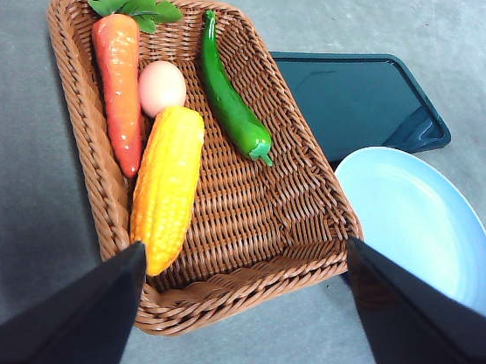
fingertip-to-corn lateral offset: left: 5.9 cm
fingertip-to-carrot lateral offset: left: 10.8 cm
fingertip-to-green pepper lateral offset: left: 1.6 cm
fingertip-to-pale egg lateral offset: left: 7.6 cm
gripper-frame up/down to the pale egg: up: 0.3 cm
the brown wicker basket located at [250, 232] separation from fingertips: 23.1 cm
the carrot offset from the jaw tips along pointing direction: 22.5 cm
forward fingertip travel left to the green pepper: 27.4 cm
